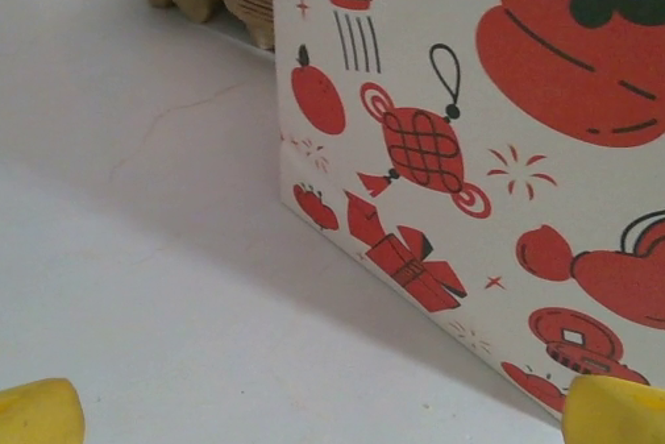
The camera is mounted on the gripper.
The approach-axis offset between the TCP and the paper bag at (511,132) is 85 mm.
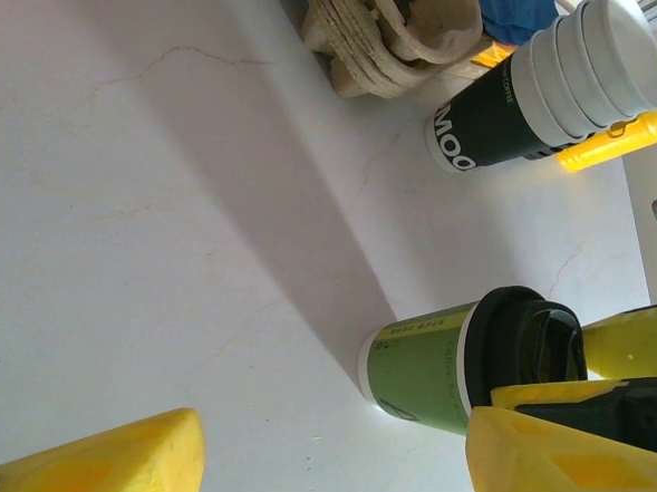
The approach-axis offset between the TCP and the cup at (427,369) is 123 mm.
